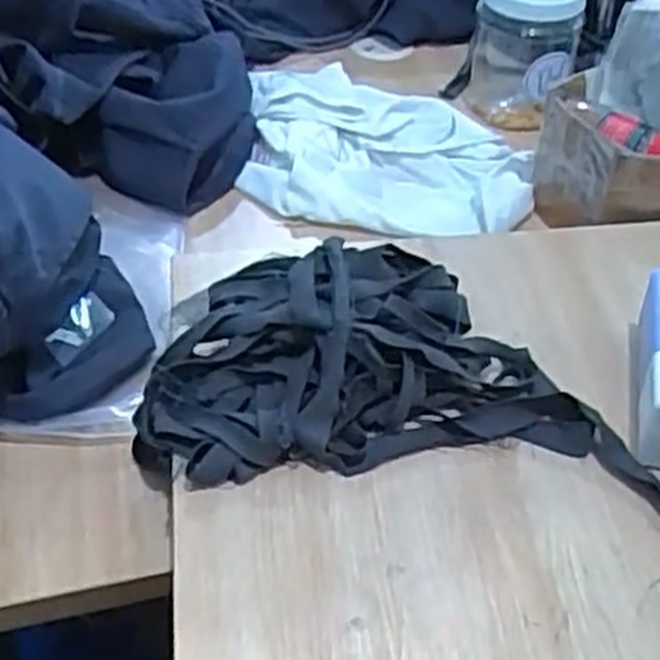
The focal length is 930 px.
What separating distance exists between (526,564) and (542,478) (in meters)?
0.060

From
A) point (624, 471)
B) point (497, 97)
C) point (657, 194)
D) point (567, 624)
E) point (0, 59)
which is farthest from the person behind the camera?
point (497, 97)

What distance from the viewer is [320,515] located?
0.505m

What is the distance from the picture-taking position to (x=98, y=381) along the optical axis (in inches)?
23.90

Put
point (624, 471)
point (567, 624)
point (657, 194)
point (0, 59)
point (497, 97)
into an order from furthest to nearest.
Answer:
1. point (497, 97)
2. point (0, 59)
3. point (657, 194)
4. point (624, 471)
5. point (567, 624)

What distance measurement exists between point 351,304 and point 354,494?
109mm

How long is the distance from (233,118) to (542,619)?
51.1 centimetres

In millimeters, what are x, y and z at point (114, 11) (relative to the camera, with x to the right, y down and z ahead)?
(-181, -268, 825)

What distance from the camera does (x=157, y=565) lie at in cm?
52.2

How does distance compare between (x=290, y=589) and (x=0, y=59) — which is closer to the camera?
(x=290, y=589)

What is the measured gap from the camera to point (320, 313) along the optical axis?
0.530 m

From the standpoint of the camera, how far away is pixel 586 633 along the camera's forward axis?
1.461 ft

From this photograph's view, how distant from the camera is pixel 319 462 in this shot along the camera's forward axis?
523 millimetres

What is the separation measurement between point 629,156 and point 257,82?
0.354m

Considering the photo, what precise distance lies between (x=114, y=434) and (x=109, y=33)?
39.9 centimetres

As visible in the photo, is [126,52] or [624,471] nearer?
[624,471]

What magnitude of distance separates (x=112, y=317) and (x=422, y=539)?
295 mm

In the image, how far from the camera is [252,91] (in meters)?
0.834

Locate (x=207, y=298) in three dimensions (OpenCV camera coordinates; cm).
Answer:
(-7.9, -1.9, 61.8)

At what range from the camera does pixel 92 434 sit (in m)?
0.588

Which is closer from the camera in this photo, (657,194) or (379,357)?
(379,357)

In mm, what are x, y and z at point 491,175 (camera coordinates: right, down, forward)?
(137, -127, 779)

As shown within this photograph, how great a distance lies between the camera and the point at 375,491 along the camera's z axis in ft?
1.687
